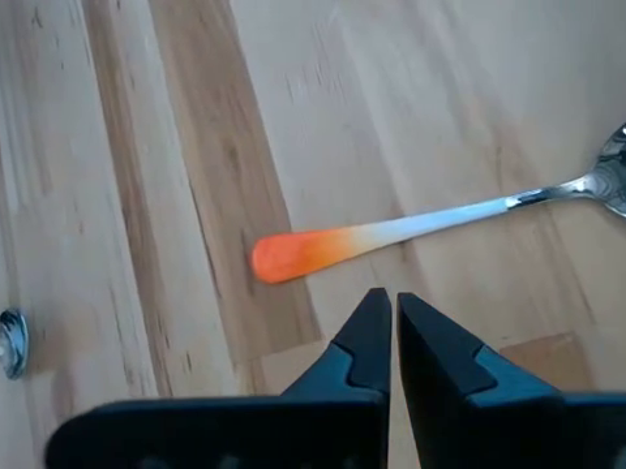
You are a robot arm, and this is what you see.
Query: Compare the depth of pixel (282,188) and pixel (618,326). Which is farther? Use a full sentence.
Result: Out of pixel (282,188) and pixel (618,326), the one further from the camera is pixel (282,188).
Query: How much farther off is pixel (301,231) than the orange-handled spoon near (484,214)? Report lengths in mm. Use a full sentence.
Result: Along the optical axis, pixel (301,231) is offset behind the orange-handled spoon near (484,214) by 35 millimeters.
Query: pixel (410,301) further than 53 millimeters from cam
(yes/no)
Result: yes
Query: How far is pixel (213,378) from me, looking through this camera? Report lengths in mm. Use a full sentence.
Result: The camera sees pixel (213,378) at a depth of 180 millimeters.
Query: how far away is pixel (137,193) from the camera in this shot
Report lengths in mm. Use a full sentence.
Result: The estimated depth of pixel (137,193) from the camera is 210 millimeters.
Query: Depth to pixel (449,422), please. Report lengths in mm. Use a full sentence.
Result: The estimated depth of pixel (449,422) from the camera is 62 millimeters.
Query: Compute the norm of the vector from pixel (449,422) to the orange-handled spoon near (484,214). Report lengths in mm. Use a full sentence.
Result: The segment joining pixel (449,422) and the orange-handled spoon near (484,214) has a length of 82 millimeters.
